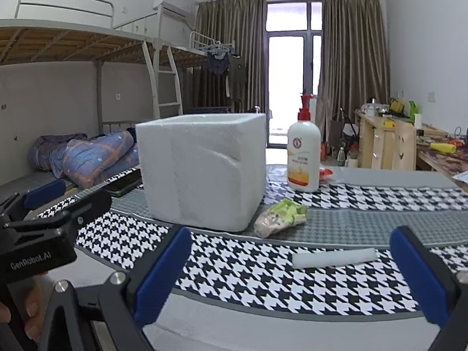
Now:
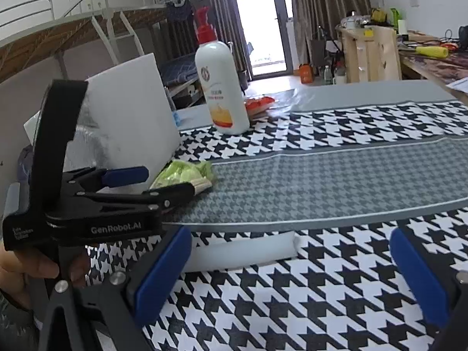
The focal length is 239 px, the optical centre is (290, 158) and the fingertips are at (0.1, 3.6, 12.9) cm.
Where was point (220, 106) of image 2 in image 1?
[302, 169]
